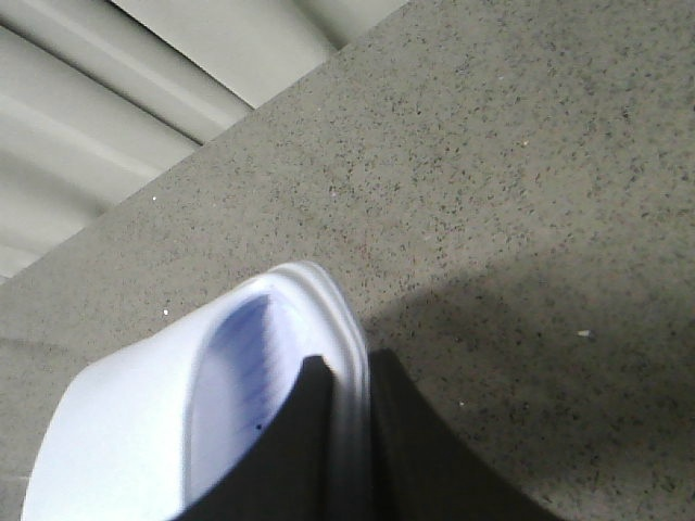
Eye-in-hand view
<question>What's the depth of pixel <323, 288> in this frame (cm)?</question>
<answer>Roughly 13.6 cm</answer>
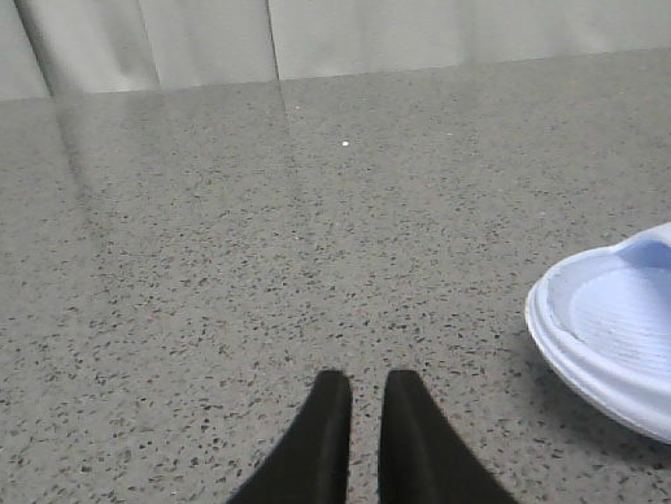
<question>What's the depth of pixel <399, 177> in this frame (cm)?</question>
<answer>Roughly 38.6 cm</answer>
